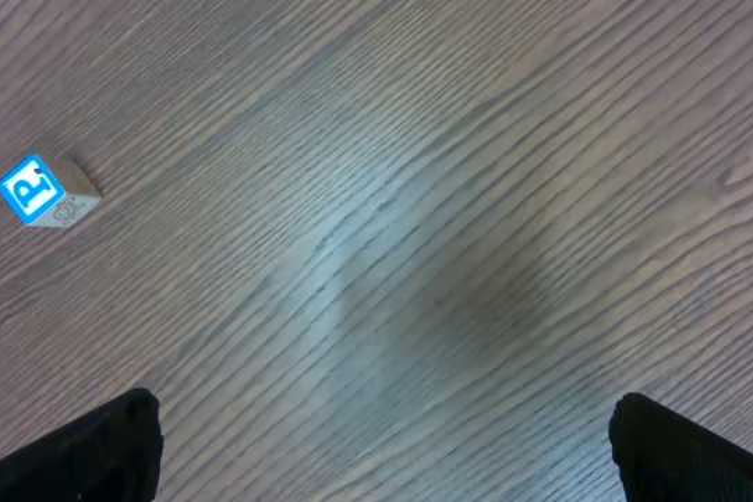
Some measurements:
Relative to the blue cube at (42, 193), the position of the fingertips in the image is lower.
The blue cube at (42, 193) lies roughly 0.26 m from the fingertips.
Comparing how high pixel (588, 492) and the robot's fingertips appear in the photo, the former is lower.
